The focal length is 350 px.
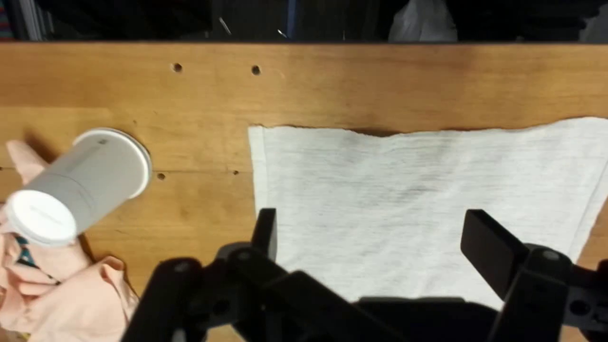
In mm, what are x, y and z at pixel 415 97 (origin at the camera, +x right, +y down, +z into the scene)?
(113, -78, 358)

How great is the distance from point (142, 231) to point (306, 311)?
0.436 meters

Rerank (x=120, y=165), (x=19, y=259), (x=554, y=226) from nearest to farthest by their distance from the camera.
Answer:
(x=120, y=165) → (x=554, y=226) → (x=19, y=259)

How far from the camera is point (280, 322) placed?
0.094 m

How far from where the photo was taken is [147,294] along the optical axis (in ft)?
0.313

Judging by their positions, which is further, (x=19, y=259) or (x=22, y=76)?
(x=19, y=259)

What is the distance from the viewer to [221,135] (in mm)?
390

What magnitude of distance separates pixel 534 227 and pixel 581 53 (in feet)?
0.655

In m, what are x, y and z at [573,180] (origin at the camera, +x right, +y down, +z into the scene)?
(0.298, 0.008, 0.388)

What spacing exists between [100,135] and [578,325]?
429 millimetres

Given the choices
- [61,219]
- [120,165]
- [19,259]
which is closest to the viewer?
[61,219]

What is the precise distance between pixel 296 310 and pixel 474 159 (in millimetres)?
359

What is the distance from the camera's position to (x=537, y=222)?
1.363 ft

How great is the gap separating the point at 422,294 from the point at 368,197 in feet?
0.580

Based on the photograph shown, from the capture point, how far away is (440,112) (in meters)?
0.364

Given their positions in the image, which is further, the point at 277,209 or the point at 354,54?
the point at 277,209

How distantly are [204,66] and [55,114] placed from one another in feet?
0.616

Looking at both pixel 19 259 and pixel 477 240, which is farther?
pixel 19 259

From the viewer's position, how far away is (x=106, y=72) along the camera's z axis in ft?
1.199

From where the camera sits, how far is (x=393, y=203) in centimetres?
41.6

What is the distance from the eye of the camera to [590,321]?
0.369ft

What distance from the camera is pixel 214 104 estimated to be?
373 millimetres

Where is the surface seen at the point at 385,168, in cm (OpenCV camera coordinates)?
(9.1, -0.5, 39.6)
